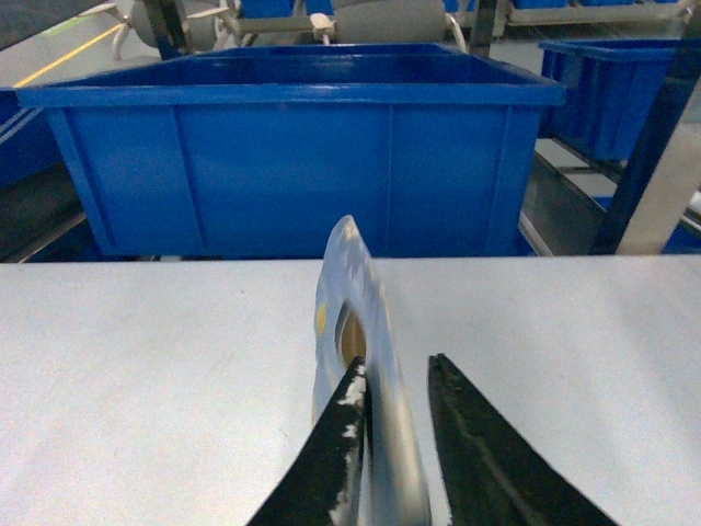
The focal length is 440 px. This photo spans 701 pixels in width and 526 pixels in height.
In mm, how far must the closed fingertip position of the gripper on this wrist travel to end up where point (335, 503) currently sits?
42

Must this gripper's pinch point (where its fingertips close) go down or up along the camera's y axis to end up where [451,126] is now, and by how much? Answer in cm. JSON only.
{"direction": "up", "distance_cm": 14.6}

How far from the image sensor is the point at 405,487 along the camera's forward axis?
83 millimetres

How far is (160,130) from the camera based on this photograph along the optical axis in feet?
1.274

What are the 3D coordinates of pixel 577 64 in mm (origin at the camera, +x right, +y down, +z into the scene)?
(374, -362, 770)

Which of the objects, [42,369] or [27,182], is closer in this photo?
[42,369]

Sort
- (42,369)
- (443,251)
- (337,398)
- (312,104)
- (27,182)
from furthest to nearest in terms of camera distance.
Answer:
(27,182) > (443,251) > (312,104) > (42,369) > (337,398)

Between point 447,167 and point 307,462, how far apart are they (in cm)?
36.2

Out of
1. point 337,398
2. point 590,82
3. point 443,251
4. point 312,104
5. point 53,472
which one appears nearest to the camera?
point 337,398

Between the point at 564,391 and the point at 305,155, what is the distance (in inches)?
11.01

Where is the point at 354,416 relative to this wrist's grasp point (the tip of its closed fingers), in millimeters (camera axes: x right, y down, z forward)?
(-10, 3, -24)

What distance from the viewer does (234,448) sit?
0.251 m

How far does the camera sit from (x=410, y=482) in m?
0.082

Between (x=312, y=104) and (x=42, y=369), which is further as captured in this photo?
(x=312, y=104)

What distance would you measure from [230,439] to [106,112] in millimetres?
306

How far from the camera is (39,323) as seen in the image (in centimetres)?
32.8

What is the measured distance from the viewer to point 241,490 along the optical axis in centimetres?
23.3

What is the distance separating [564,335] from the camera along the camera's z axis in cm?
31.0

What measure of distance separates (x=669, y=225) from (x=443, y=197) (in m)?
0.185

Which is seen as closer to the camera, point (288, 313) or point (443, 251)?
point (288, 313)

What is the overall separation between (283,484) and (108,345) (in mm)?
300

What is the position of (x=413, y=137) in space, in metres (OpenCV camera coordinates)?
(0.043, -0.116, 0.383)

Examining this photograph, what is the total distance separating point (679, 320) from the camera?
317 mm

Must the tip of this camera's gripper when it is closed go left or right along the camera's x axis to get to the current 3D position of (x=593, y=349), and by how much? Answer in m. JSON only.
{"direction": "right", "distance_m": 0.148}

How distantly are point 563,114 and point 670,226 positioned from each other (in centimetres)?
56.9

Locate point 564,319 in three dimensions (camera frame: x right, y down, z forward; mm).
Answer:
(146, 35, 321)

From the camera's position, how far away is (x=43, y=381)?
0.940 ft
